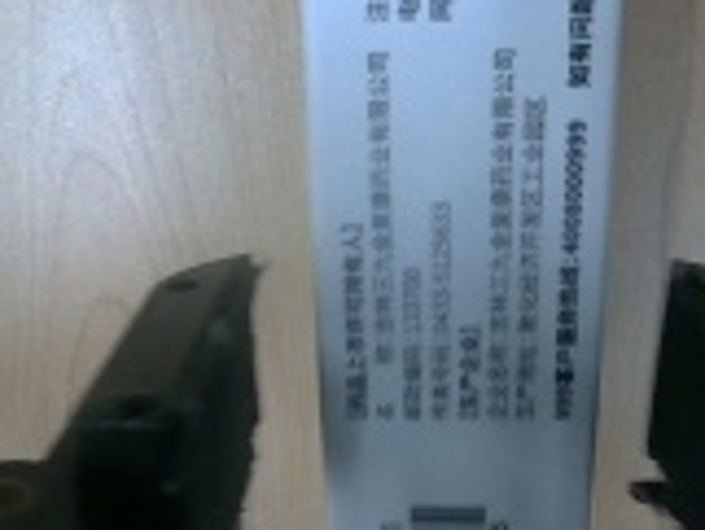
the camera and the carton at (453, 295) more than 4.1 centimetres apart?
yes
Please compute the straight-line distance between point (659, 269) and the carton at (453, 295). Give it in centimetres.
I'd say 12.2 centimetres.
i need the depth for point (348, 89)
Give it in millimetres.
Approximately 73 millimetres.
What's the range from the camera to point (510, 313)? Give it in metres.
It's 0.076 metres away.
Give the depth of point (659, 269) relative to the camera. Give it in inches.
Roughly 7.5 inches.
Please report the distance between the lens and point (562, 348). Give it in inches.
The camera is 3.0 inches from point (562, 348).
